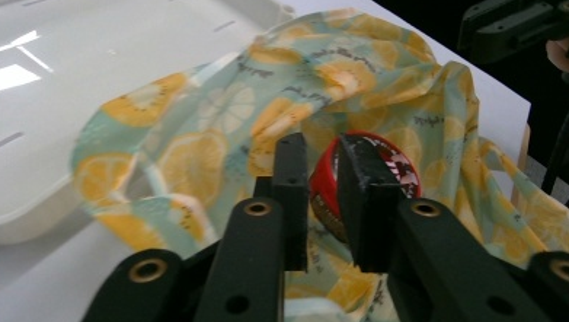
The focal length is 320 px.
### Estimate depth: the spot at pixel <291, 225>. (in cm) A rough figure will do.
Its depth is about 8 centimeters.

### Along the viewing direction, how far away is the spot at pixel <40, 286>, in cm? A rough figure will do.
Looks like 18 centimeters.

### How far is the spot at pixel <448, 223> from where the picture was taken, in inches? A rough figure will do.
Roughly 3 inches.

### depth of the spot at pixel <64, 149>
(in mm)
It's roughly 221 millimeters from the lens.

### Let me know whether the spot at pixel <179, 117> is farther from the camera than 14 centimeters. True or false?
true

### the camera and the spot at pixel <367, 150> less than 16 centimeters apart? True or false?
true

